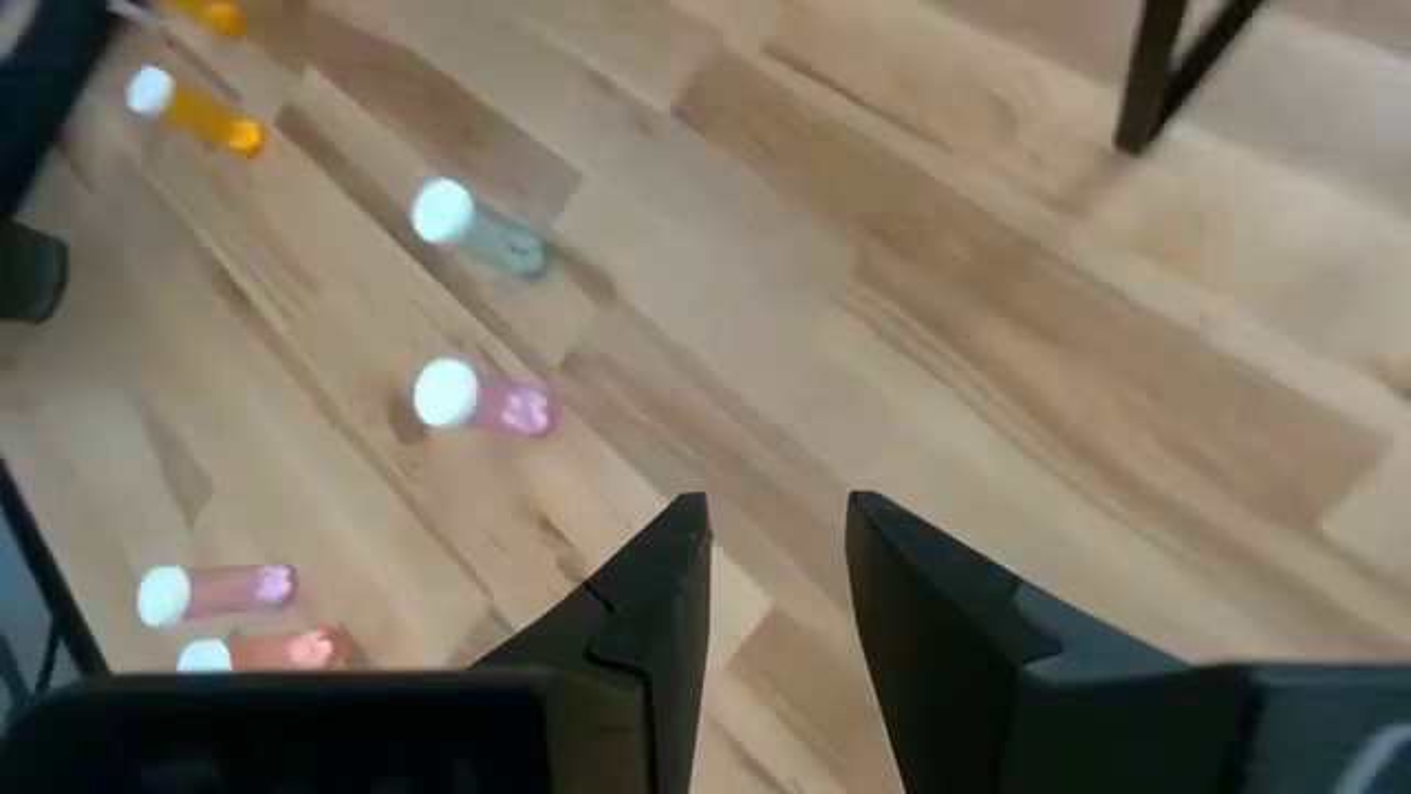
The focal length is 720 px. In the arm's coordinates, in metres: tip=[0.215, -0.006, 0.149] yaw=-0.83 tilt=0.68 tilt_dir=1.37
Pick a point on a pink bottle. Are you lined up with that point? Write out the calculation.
Pink bottle: at (464, 398)
Where the gripper would land if lowered vertically: (947, 520)
Gap right in the picture ≈ -0.163 m
Gap up in the picture ≈ 0.045 m
Picture right, in the arm's axes = (cos(yaw), sin(yaw)) = (cos(-0.83), sin(-0.83)) = (0.675, -0.738)
Picture up, in the arm's axes = (-sin(yaw), cos(yaw)) = (0.738, 0.675)
Move = gap right · picture right + gap up · picture up = -0.163 · (0.675, -0.738) + 0.045 · (0.738, 0.675) = (-0.077, 0.151) m
Goal = tip + move = (0.215, -0.006) + (-0.077, 0.151) = (0.138, 0.145) m
Length of the move = √((-0.077)² + 0.151²) = 0.169 m
Lined up (within 0.02 m)? 0.169 ≥ 0.02, so no
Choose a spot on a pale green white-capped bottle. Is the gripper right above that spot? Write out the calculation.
Pale green white-capped bottle: at (457, 223)
Where the gripper would land if lowered vertically: (947, 520)
Gap right in the picture ≈ -0.172 m
Gap up in the picture ≈ 0.116 m
Picture right, in the arm's axes = (cos(yaw), sin(yaw)) = (cos(-0.83), sin(-0.83)) = (0.675, -0.738)
Picture up, in the arm's axes = (-sin(yaw), cos(yaw)) = (0.738, 0.675)
Move = gap right · picture right + gap up · picture up = -0.172 · (0.675, -0.738) + 0.116 · (0.738, 0.675) = (-0.030, 0.205) m
Goal = tip + move = (0.215, -0.006) + (-0.030, 0.205) = (0.185, 0.199) m
Length of the move = √((-0.030)² + 0.205²) = 0.207 m
Lined up (within 0.02 m)? 0.207 ≥ 0.02, so no
